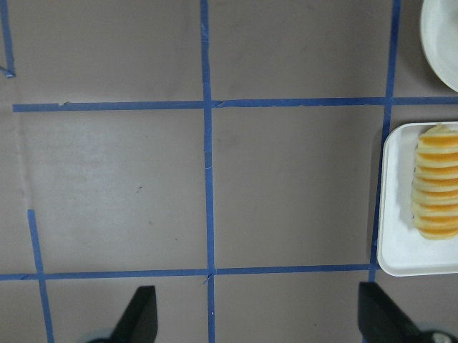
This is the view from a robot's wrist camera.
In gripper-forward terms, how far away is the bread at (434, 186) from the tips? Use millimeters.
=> 270
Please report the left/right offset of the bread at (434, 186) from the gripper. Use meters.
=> right by 0.250
